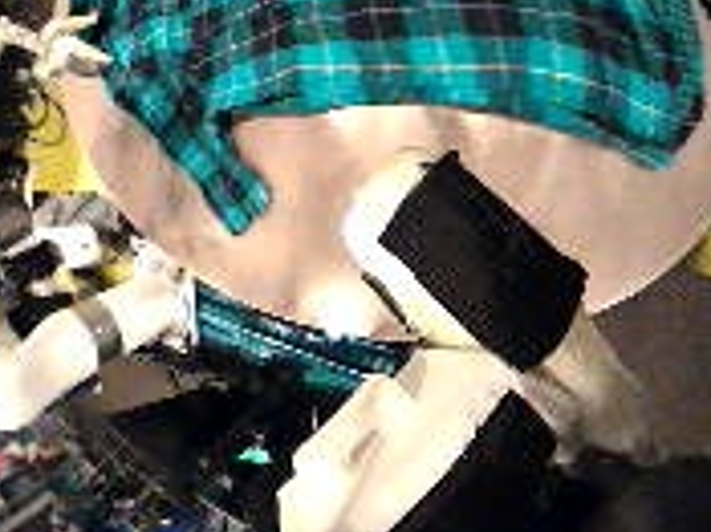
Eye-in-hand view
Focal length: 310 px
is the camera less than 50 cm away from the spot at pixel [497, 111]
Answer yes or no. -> Yes.
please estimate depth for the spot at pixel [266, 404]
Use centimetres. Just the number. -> 34.8
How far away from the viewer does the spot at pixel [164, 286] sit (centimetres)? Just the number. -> 38.2
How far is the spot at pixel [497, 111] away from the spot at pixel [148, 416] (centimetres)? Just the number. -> 50.8
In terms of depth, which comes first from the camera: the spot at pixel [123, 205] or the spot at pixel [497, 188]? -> spot at pixel [497, 188]
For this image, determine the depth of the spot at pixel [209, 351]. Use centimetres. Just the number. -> 44.5
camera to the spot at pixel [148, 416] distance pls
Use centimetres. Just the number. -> 33.0
